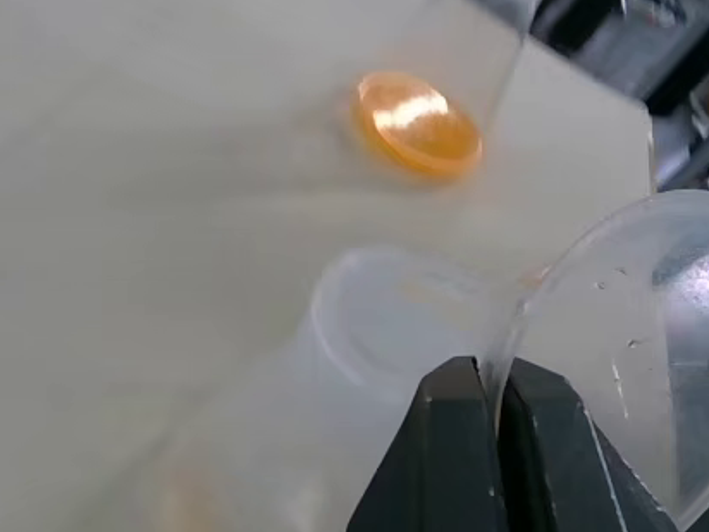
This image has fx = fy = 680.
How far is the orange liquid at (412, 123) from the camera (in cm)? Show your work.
Real span ≈ 9.5 cm
Edges: (358, 84), (472, 166)
Span in pixels = √((472 − 358)² + (166 − 84)²) = 140 px
Distance = focal length × real span / span in pixels = 680 × 9.5 / 140 = 46.1 cm
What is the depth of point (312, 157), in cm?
39.9
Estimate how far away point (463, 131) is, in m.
0.47
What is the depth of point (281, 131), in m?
0.40
